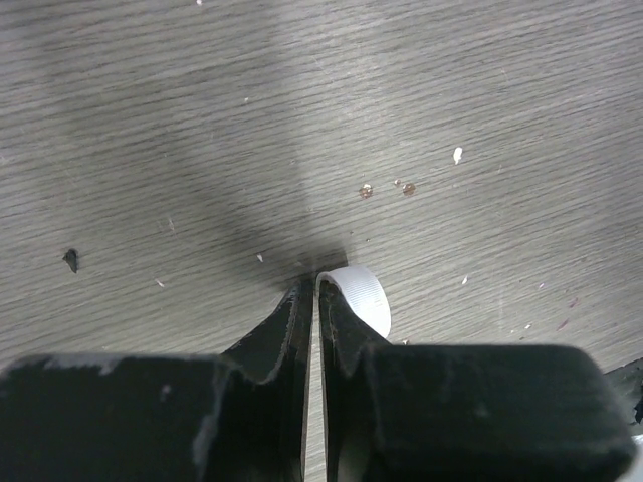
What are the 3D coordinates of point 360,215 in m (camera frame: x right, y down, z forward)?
(0.014, -0.010, 0.144)

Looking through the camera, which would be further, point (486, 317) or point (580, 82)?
point (486, 317)

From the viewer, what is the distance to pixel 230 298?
0.14 m

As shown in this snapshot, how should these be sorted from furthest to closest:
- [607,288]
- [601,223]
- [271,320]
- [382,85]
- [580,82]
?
1. [607,288]
2. [601,223]
3. [580,82]
4. [382,85]
5. [271,320]

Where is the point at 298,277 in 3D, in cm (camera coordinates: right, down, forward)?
(-0.9, 1.3, 14.9)

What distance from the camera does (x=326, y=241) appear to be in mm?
144

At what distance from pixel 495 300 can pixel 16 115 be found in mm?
196

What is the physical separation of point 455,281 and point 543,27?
101 millimetres

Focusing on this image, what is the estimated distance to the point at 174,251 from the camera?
0.13 meters

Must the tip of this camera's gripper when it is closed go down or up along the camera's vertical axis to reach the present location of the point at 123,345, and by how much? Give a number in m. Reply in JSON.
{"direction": "down", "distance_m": 0.019}

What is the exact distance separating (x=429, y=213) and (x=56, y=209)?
0.407ft

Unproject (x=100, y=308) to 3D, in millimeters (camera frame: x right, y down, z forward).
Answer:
(-74, 22, 131)

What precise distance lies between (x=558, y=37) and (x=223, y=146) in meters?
0.12

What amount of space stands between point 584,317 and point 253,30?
0.749 feet

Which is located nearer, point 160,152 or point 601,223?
point 160,152

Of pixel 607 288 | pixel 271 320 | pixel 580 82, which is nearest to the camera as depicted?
pixel 271 320

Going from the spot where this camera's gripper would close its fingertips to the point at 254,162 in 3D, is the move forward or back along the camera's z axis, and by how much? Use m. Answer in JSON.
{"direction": "back", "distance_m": 0.027}

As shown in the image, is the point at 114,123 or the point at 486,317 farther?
the point at 486,317

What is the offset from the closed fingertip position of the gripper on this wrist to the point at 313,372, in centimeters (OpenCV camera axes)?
(-0.1, 4.2, 3.4)

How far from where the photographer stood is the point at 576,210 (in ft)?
0.58

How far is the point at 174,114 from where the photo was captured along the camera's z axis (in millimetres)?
109

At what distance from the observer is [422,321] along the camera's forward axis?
0.18 meters

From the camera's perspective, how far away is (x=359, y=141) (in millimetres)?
129

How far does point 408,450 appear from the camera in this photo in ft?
0.10

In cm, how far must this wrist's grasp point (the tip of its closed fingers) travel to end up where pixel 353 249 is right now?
2.2

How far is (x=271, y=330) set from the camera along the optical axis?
9.4cm

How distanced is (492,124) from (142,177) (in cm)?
11.9
